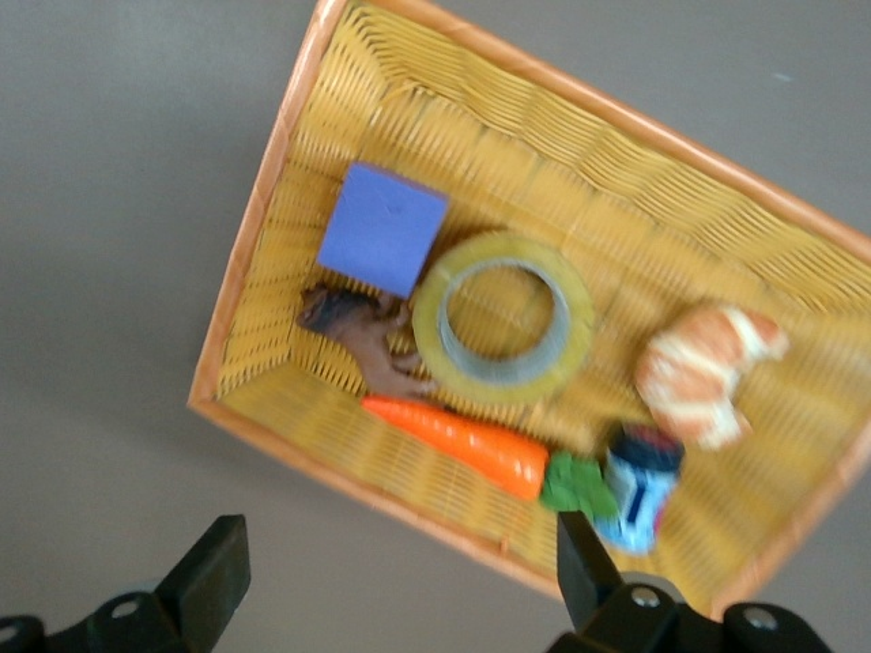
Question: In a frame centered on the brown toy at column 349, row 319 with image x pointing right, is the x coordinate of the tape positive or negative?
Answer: Positive

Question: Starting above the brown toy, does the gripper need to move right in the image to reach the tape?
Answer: Yes

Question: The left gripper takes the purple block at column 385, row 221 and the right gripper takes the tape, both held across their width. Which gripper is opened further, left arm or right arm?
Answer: Right arm

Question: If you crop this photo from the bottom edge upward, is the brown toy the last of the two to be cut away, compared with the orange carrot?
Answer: Yes

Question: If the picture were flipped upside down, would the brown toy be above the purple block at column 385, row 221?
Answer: Yes

